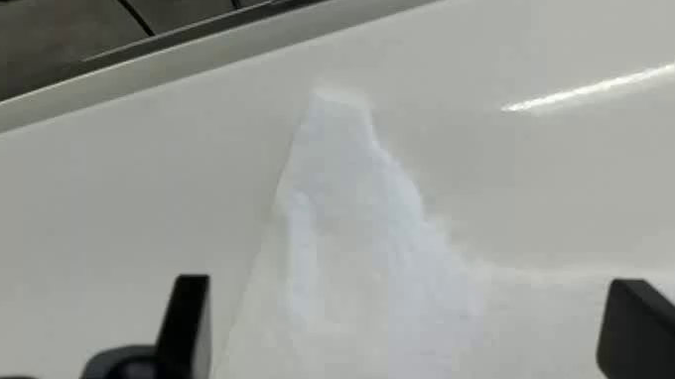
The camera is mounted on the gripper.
How far back from the lens is the spot at (x=184, y=279)? Tell me briefly.
Answer: Looks like 14.9 cm.
What distance is there between the spot at (x=103, y=214) and the spot at (x=369, y=26)? Tell me briefly.
Answer: Roughly 14.0 cm.
how far away is the spot at (x=103, y=214) from the camera in this shot
Tell me briefly.
Answer: Roughly 31.6 cm from the viewpoint.
Range to the spot at (x=369, y=26)? Tell me briefly.
Answer: Roughly 29.2 cm.
At what distance from the camera does the spot at (x=627, y=173) appear? Tell me briefly.
Answer: Roughly 29.6 cm from the viewpoint.
What's the range from the camera to the spot at (x=185, y=203)? Tell me briefly.
Answer: Roughly 31.2 cm.
